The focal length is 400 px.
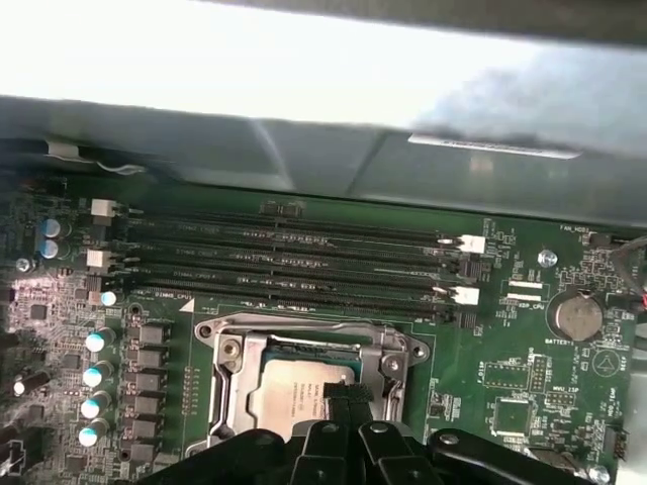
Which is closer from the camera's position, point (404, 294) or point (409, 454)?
point (409, 454)

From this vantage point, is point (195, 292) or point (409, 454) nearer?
point (409, 454)

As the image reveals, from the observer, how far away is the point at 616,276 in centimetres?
17.8

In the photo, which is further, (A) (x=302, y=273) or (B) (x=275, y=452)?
(A) (x=302, y=273)

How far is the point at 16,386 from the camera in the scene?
167 mm

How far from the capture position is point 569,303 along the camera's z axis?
17.2cm

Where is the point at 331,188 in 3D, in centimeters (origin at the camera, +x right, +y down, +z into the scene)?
(0.3, -2.3, 15.7)

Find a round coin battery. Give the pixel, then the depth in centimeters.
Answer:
(573, 316), 17.2 centimeters

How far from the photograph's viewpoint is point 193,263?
0.176m

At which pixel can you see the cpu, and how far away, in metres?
(294,388), 0.171 metres

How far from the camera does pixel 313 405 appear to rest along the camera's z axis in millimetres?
171

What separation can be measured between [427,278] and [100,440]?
0.164m

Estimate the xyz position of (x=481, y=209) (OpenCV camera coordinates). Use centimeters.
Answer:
(6.7, -1.6, 17.0)

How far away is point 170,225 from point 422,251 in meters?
0.111

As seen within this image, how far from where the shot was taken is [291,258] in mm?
175

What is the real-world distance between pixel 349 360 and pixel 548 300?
0.093 m

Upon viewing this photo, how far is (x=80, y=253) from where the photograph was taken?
177 millimetres

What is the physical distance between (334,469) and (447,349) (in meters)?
0.106

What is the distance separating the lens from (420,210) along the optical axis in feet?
0.573
